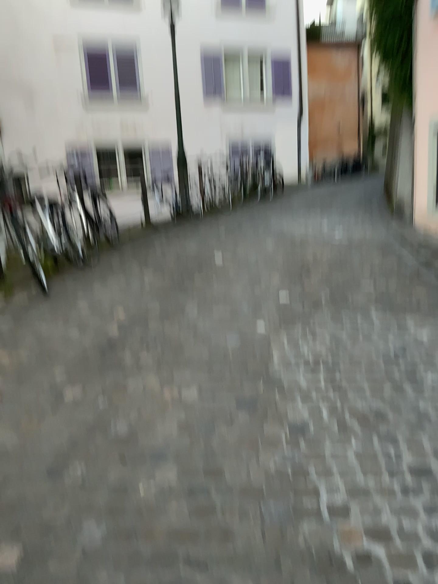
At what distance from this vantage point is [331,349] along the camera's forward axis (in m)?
3.06

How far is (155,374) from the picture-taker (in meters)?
2.82

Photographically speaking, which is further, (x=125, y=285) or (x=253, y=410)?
(x=125, y=285)

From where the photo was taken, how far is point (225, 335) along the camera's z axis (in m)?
3.34

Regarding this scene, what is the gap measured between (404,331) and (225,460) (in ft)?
5.98

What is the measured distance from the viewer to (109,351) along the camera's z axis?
124 inches

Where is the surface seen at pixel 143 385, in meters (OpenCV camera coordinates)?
(-0.41, 0.55, 2.69)

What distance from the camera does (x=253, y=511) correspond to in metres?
1.75

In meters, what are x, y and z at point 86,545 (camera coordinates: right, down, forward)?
(-0.44, 0.87, 1.63)

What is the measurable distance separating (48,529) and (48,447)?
1.66 feet

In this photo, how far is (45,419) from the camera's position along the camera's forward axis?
2.39 meters

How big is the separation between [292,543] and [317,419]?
0.76 meters

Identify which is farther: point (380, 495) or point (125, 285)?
point (125, 285)

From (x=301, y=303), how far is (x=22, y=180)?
2.67m

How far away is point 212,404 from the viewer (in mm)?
2486

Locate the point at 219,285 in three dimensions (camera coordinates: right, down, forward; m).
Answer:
(0.01, 0.00, 4.45)

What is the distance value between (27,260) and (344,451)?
3307 mm

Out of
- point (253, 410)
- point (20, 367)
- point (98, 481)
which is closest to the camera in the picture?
point (98, 481)

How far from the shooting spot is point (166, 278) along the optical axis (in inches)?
185

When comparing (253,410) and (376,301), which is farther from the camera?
(376,301)

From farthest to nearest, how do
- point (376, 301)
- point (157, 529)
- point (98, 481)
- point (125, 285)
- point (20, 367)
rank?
point (125, 285) > point (376, 301) > point (20, 367) > point (98, 481) > point (157, 529)

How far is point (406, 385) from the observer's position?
2557 millimetres

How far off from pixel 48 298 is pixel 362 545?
334 cm
